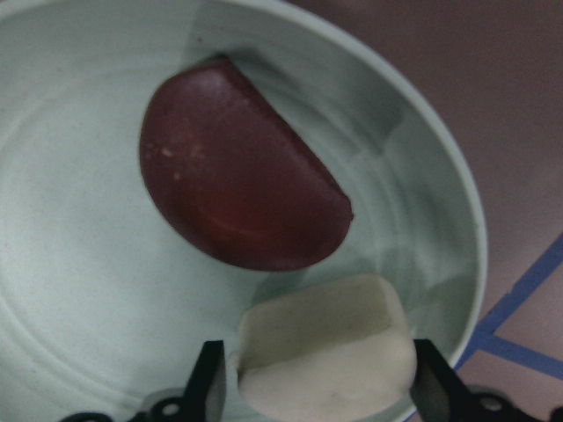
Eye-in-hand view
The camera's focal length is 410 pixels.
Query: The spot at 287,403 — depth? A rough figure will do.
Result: approximately 136 mm
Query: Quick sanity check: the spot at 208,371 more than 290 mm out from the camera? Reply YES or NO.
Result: NO
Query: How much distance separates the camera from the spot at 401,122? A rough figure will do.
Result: approximately 116 mm
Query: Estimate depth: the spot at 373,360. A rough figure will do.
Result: approximately 129 mm
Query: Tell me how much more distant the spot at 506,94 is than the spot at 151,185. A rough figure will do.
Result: approximately 30 mm
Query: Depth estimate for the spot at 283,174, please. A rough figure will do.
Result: approximately 100 mm
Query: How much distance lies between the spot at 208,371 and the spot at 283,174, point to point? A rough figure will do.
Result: approximately 71 mm
